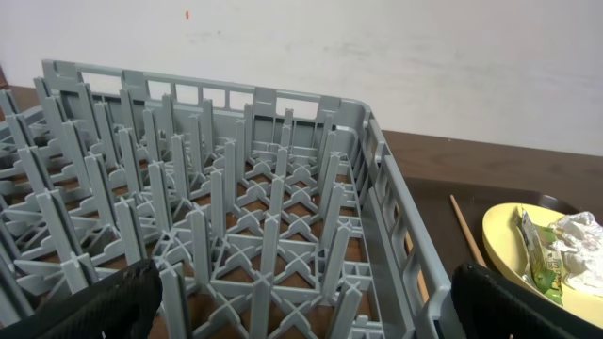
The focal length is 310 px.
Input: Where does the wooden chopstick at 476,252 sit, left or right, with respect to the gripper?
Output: right
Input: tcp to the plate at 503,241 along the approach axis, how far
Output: approximately 21.7 cm
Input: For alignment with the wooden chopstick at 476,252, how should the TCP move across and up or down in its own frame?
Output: right: 19.4 cm, down: 16.2 cm
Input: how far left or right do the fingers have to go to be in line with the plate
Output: right: 23.8 cm
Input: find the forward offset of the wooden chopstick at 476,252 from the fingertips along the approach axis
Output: approximately 19.6 cm
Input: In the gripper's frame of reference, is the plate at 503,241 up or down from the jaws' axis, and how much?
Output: down: 16.3 cm
